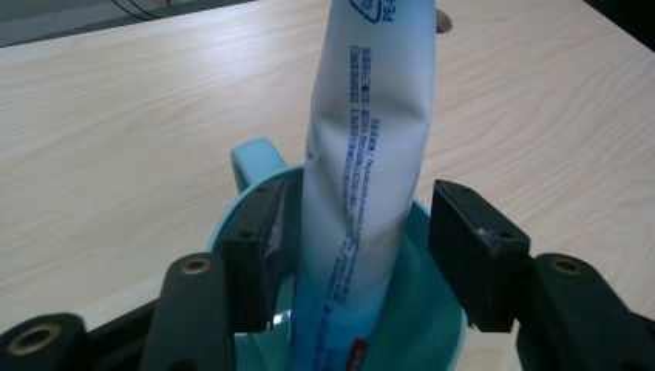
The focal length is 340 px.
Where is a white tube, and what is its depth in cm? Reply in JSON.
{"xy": [374, 87], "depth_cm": 8.2}
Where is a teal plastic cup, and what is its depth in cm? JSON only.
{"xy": [417, 337], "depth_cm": 12.8}
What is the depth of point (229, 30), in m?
0.308
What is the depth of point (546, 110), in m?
0.324
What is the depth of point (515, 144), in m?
0.294
